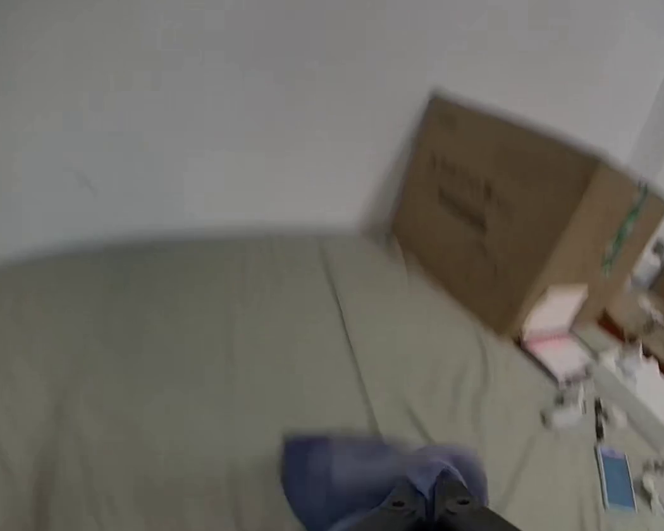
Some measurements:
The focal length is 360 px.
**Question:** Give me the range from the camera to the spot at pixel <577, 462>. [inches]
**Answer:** The depth is 17.9 in.

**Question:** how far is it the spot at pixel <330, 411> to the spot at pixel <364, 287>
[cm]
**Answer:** Approximately 38.0 cm.

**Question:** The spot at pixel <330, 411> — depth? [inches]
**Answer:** About 20.0 in.

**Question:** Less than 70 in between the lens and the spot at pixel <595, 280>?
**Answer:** yes

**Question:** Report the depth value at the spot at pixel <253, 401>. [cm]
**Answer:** 50.6 cm from the camera.

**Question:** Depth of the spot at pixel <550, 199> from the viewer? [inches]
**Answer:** It's 25.7 in away.

